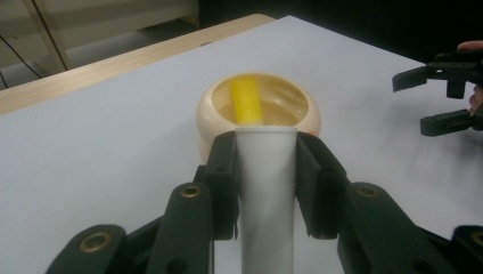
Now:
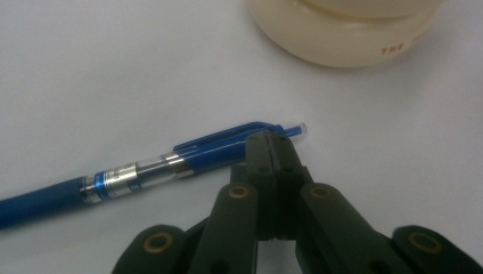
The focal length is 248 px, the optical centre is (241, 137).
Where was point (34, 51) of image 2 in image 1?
[78, 201]
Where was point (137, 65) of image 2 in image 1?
[136, 210]
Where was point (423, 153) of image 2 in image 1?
[298, 264]
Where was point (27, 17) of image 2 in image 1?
[78, 180]
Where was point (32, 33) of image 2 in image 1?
[79, 190]
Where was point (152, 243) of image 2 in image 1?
on the gripper
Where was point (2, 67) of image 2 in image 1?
[59, 212]
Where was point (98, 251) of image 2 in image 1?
out of view
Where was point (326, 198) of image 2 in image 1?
on the gripper
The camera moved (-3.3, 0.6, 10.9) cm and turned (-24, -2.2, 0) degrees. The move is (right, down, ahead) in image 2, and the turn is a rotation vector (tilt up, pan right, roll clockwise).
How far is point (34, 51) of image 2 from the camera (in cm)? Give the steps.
In image 1: (78, 201)
Lens distortion: small
Without the rotation = (78, 201) rotated by (24, 2.2, 0) degrees = (94, 95)
Parallax in x = 94 - 34 = 60 px
Pixels from centre = 94 - 241 = -147 px
Depth = (focal length * move right - pixels from centre * move ahead) / parallax = (248 * (-3.3) - (-147) * 10.9) / 60 = (-818.4 - (-1602.3)) / 60 = 783.9 / 60 = 13.1 cm
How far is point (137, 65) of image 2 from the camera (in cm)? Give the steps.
In image 1: (136, 210)
Lens distortion: small
Without the rotation = (136, 210) rotated by (24, 2.2, 0) degrees = (150, 104)
Parallax in y = 104 - 65 = 39 px
Pixels from centre = 104 - 137 = -33 px
Depth = (focal length * move down - pixels from centre * move ahead) / parallax = (248 * 0.6 - (-33) * 10.9) / 39 = (148.8 - (-359.7)) / 39 = 508.5 / 39 = 13.0 cm
